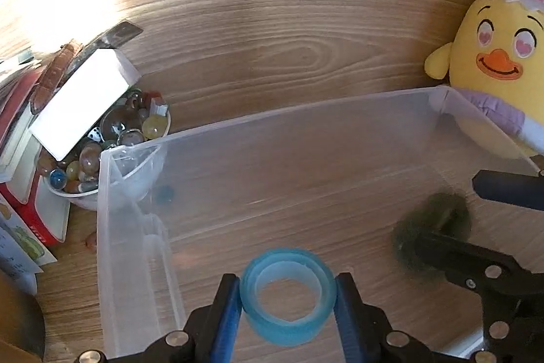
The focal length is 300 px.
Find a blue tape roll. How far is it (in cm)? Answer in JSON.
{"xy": [297, 264], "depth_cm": 12.2}
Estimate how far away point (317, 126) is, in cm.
18.5
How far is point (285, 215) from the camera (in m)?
0.215
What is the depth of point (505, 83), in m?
0.199
